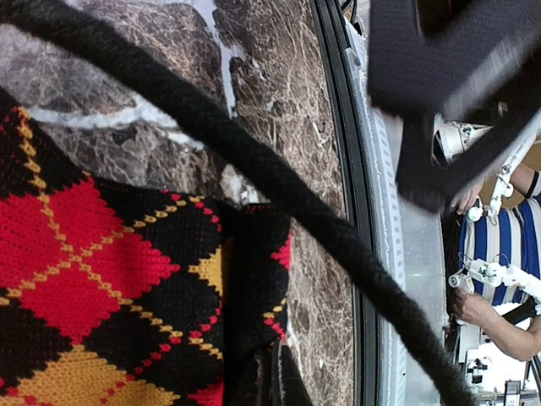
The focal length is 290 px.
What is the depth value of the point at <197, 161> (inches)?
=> 3.8 inches
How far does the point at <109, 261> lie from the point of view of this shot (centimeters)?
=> 6.2 centimeters
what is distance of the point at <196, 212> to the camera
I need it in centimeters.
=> 8.1 centimeters
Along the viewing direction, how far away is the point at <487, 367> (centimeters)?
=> 213.0 centimeters
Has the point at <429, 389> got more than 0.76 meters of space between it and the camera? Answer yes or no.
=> no
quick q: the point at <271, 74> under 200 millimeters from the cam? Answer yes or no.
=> yes
